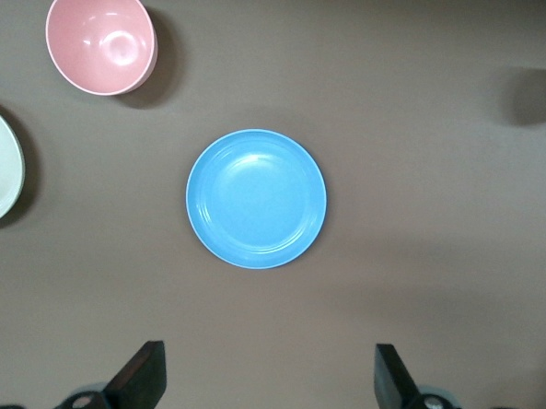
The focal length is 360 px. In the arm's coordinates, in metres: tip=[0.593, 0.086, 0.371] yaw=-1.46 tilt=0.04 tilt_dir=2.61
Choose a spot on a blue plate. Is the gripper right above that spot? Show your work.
Blue plate: pixel (256, 198)
Where the gripper would land: (293, 225)
Error right in the picture ~ -0.053 m
Error up in the picture ~ 0.040 m
Picture right, in the arm's axes = (cos(yaw), sin(yaw)) = (cos(-1.46), sin(-1.46)) = (0.111, -0.994)
Picture up, in the arm's axes = (-sin(yaw), cos(yaw)) = (0.994, 0.111)
Move = error right * picture right + error up * picture up = -0.053 * (0.111, -0.994) + 0.040 * (0.994, 0.111) = (0.034, 0.057) m
New position = tip + move = (0.593, 0.086) + (0.034, 0.057) = (0.627, 0.143) m
Length of the move = sqrt(0.034**2 + 0.057**2) = 0.066 m
Lined up (within 0.02 m)? 0.066 >= 0.02, so no
